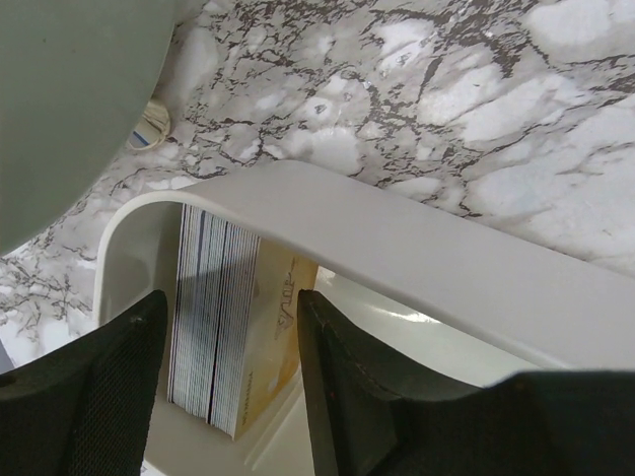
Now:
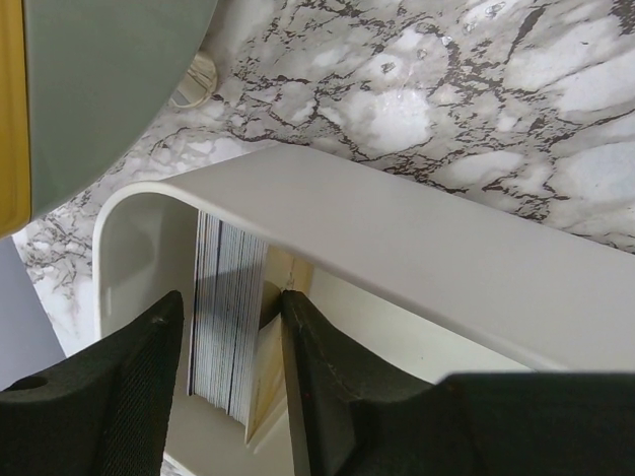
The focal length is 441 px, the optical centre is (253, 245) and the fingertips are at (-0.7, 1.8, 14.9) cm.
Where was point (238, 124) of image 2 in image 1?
[192, 163]
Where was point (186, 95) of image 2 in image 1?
[143, 136]
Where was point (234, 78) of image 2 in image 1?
[186, 122]
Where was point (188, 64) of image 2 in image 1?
[143, 107]
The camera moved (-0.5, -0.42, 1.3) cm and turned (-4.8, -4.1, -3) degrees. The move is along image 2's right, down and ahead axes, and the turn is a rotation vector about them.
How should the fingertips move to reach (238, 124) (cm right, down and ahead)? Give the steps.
In image 1: (192, 163)
Lens distortion: small
With the camera's turn undone = (192, 163) rotated by (4.8, 4.1, 3) degrees = (228, 122)
Shift in x = 228 - 238 = -10 px
Pixels from centre = 228 - 253 = -25 px
Depth = (focal length * move right - pixels from centre * move ahead) / shift = (441 * (-0.5) - (-25) * 1.3) / (-10) = (-220.5 - (-32.5)) / (-10) = -188 / (-10) = 18.8 cm
Right of the camera = (x - centre x) * depth / focal length = (238 - 253) * 18.8 / 441 = -0.6 cm
Down from the camera = (y - centre y) * depth / focal length = (124 - 245) * 18.8 / 441 = -5.2 cm
From the fingertips = (right, down, depth) - fingertips = (-0.6, -5.2, 18.8) - (-0.7, 1.8, 14.9) = (0.1, -7.0, 3.9) cm
Between the fingers? no
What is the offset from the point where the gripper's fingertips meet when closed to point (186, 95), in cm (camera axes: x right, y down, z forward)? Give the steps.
In image 1: (143, 136)
Lens distortion: small
With the camera's turn undone = (143, 136) rotated by (4.8, 4.1, 3) degrees = (181, 93)
Shift in x = 181 - 186 = -5 px, too small to triangulate
Estimated depth ≈ 17.7 cm
Right of the camera = (x - centre x) * depth / focal length = (186 - 253) * 17.7 / 441 = -2.7 cm
Down from the camera = (y - centre y) * depth / focal length = (95 - 245) * 17.7 / 441 = -6.0 cm
From the fingertips = (right, down, depth) - fingertips = (-2.7, -6.0, 17.7) - (-0.7, 1.8, 14.9) = (-2.0, -7.8, 2.8) cm
Between the fingers? no
